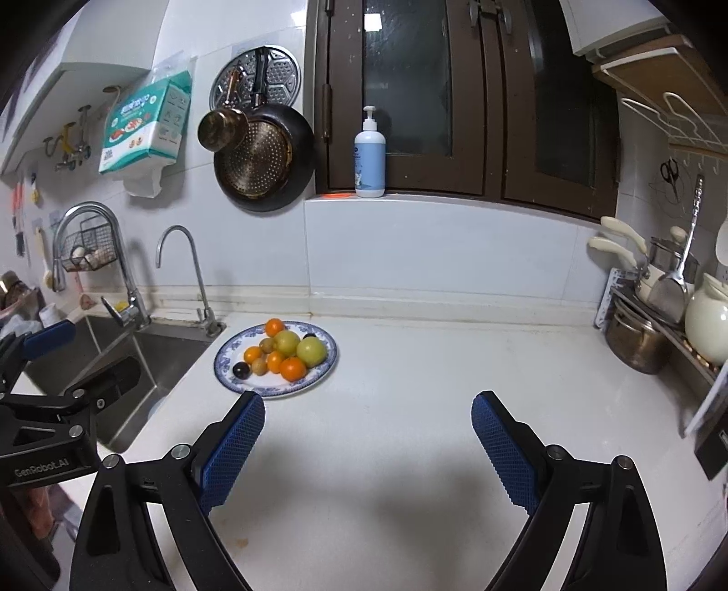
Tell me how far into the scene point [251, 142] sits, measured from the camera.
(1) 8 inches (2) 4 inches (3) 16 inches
3
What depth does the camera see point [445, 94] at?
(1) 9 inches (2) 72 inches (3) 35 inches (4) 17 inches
4
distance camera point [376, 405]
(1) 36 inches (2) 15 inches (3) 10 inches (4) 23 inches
2
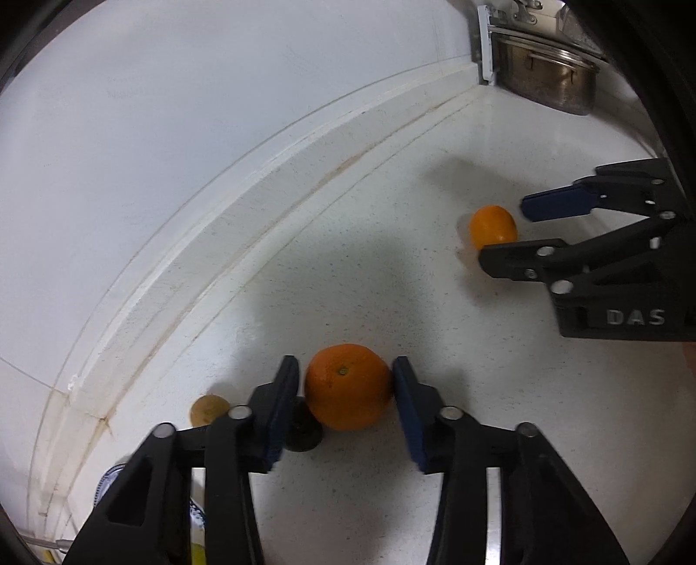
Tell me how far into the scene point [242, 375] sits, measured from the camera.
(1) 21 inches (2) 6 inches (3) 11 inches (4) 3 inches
2
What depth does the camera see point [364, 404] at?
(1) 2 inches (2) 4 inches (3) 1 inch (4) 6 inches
2
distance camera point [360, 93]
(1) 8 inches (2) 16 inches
1
